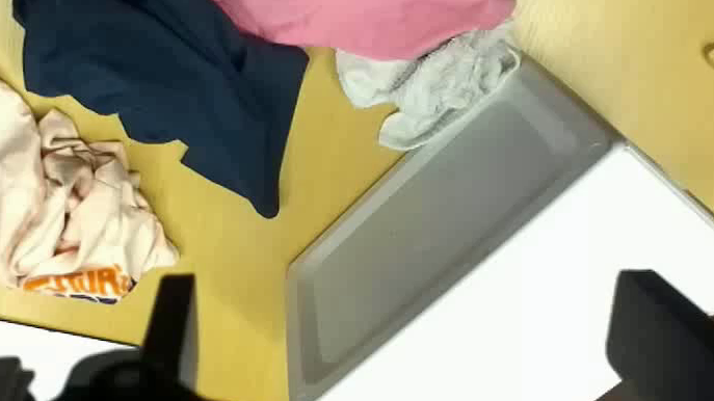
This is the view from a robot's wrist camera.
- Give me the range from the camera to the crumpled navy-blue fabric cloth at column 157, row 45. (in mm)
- 670mm from the camera.
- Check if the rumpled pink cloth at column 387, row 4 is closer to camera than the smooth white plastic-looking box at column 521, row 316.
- no
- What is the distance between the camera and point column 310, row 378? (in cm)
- It's roughly 66.1cm from the lens.
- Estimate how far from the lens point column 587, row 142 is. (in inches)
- Approximately 23.0in.
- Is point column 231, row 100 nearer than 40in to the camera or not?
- yes
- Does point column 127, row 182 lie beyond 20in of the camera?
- yes
